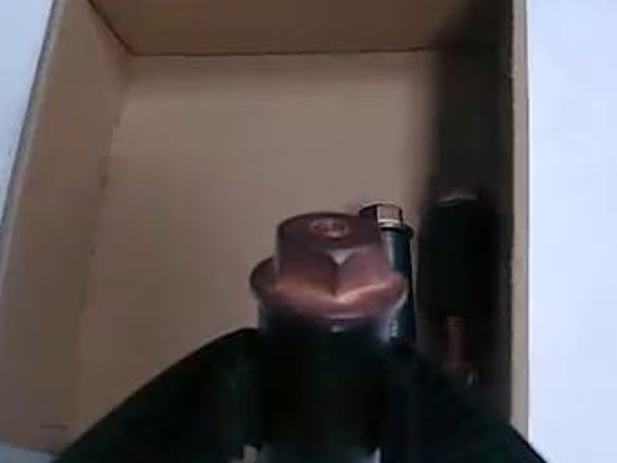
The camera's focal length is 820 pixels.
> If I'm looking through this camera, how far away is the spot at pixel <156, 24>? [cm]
30.1 cm.
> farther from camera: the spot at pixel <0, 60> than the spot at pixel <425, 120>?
Yep.
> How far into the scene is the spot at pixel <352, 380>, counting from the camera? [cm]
12.4 cm.
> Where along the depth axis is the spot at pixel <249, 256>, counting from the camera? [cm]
28.4 cm.
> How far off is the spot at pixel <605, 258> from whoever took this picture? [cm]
26.1 cm.
